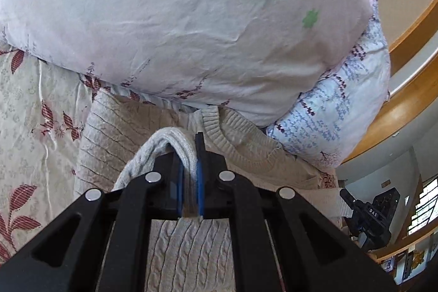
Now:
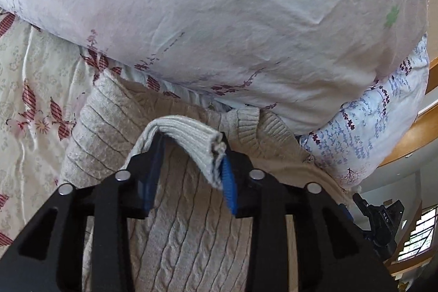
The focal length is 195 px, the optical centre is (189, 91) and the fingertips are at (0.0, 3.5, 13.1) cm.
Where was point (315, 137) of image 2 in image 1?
[280, 127]
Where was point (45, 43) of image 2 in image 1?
[52, 73]
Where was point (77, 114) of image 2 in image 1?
[84, 121]
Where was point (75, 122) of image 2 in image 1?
[83, 127]
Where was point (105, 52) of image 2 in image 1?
[99, 76]
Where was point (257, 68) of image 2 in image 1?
[203, 76]
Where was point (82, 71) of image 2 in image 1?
[83, 91]
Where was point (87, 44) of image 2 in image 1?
[86, 72]
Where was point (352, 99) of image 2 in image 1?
[306, 90]
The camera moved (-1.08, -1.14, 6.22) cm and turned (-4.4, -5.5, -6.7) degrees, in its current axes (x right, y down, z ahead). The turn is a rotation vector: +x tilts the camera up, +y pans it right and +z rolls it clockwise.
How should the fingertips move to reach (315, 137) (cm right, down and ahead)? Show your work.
In image 1: (280, 127)
Lens distortion: too large to triangulate
Estimated depth: about 26.8 cm
Right of the camera: about 21.1 cm
Down from the camera: about 7.7 cm
Offset = (right, down, depth) - fingertips = (21.1, 7.7, 26.8) - (0.0, 3.5, 13.1) = (21.1, 4.2, 13.7) cm
Would the fingertips close on that exact spot? no
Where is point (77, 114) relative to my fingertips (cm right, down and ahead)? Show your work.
In image 1: (84, 121)
Lens distortion: too large to triangulate
Estimated depth: about 12.4 cm
Right of the camera: about -8.1 cm
Down from the camera: about 1.7 cm
Offset = (right, down, depth) - fingertips = (-8.1, 1.7, 12.4) - (0.0, 3.5, 13.1) = (-8.1, -1.8, -0.7) cm
Would the fingertips close on that exact spot? no
